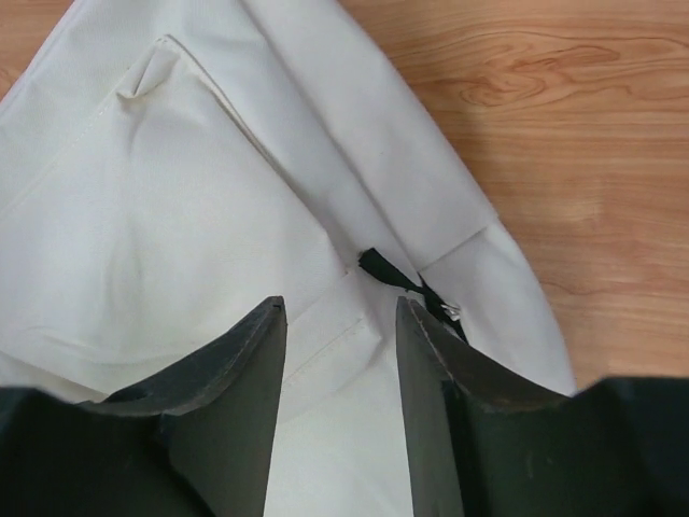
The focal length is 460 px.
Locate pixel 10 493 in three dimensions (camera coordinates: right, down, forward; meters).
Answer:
(-0.024, 0.017, 0.033)

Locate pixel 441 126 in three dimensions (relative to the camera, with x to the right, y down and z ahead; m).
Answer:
(0.058, -0.079, 0.274)

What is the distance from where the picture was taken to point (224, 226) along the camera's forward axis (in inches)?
8.08

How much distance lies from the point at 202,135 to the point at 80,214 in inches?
3.37

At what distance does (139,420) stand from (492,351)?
0.715 feet

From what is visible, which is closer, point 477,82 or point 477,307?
point 477,307

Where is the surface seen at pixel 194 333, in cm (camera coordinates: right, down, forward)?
(-7.5, 3.7, 23.0)

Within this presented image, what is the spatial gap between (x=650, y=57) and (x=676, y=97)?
0.03 meters

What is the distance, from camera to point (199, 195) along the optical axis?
8.03 inches

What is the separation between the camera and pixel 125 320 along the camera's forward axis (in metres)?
0.23

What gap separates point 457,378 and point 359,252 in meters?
0.14

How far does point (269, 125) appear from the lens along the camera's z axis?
20.4cm

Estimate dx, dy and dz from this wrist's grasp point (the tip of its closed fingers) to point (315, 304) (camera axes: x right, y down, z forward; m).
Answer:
(-0.006, 0.004, 0.065)

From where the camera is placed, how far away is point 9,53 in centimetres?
38.0

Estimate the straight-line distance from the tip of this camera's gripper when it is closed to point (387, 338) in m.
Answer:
0.08

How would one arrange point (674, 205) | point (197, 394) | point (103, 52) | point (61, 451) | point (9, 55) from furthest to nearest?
point (9, 55), point (674, 205), point (103, 52), point (197, 394), point (61, 451)

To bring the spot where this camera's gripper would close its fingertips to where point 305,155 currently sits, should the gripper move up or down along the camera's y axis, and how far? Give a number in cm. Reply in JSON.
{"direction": "up", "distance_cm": 6.5}

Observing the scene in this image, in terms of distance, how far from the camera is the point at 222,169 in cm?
20.1

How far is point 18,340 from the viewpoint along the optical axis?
252mm

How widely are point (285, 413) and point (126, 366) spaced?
0.277 feet

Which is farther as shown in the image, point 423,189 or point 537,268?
point 537,268

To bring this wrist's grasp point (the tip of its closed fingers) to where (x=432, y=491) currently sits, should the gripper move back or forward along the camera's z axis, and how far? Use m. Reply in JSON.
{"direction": "back", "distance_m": 0.060}

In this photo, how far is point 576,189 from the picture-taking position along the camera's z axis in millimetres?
255

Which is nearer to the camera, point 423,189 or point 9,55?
point 423,189

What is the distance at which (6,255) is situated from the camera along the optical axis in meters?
0.26

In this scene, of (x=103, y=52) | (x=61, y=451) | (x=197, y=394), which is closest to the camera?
(x=61, y=451)

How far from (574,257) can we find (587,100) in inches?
3.38
